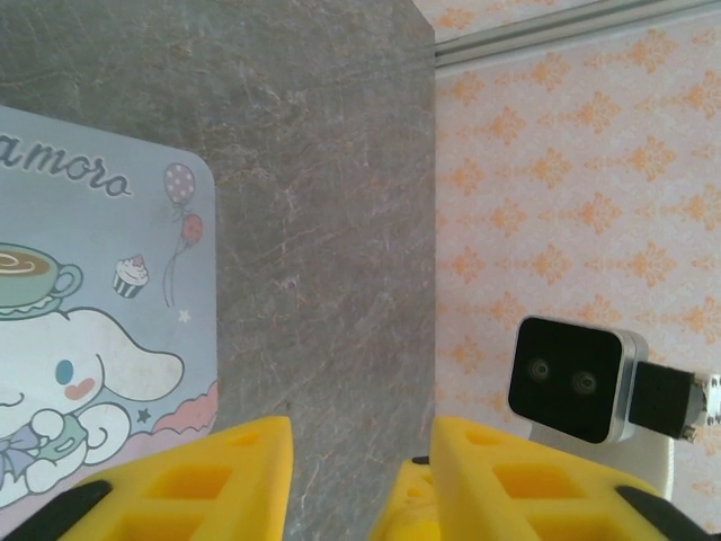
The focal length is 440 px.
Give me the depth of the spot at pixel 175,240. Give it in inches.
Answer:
approximately 7.2 inches
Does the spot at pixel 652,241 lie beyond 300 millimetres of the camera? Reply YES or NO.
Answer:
YES
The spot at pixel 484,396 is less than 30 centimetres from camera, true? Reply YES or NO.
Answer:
NO
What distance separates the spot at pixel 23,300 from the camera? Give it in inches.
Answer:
approximately 5.3 inches
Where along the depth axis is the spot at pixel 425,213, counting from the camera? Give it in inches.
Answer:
approximately 25.1 inches
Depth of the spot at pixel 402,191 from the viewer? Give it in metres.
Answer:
approximately 0.568 metres
